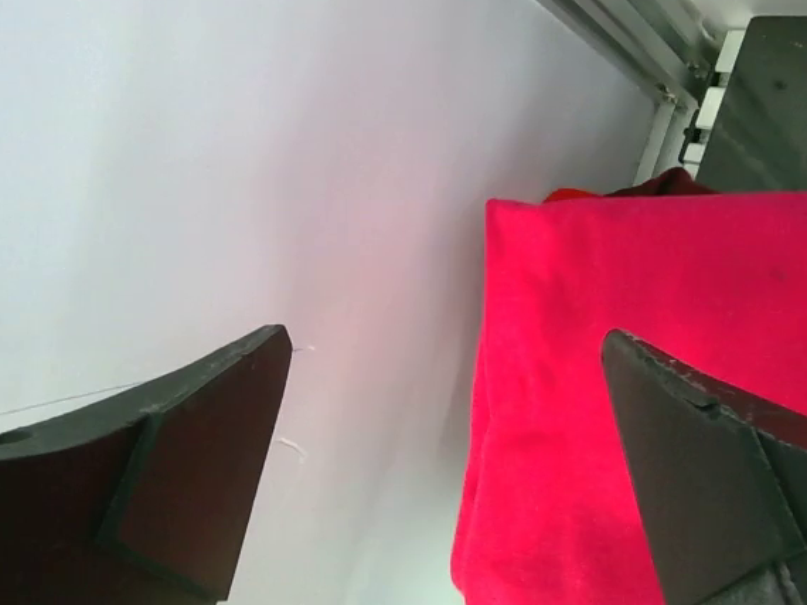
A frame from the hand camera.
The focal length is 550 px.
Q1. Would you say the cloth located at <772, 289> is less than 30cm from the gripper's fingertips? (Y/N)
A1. Y.

